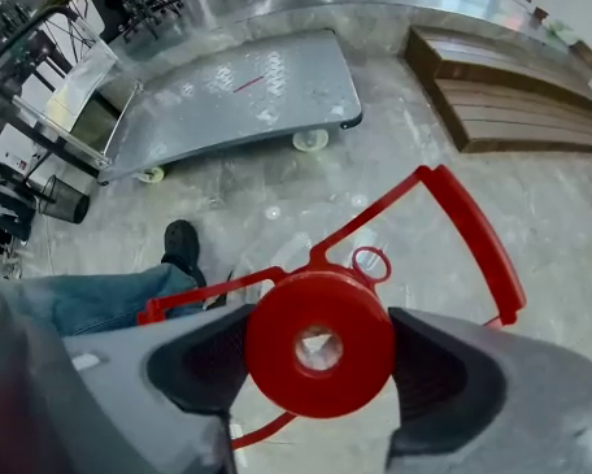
Along the camera's viewing axis, the spot at pixel (292,325) is 3.0 inches out.
Along the camera's viewing axis, the spot at pixel (383,61) is 28.3 inches out.
Along the camera's viewing axis, the spot at pixel (261,47) is 25.3 inches out.
Along the camera's viewing axis, the spot at pixel (333,42) is 22.6 inches out.
Along the camera's viewing axis, the spot at pixel (235,243) is 26.0 inches out.
Along the camera's viewing axis, the spot at pixel (394,209) is 22.6 inches out.
The range from the camera to the spot at pixel (347,344) is 2.8 inches.
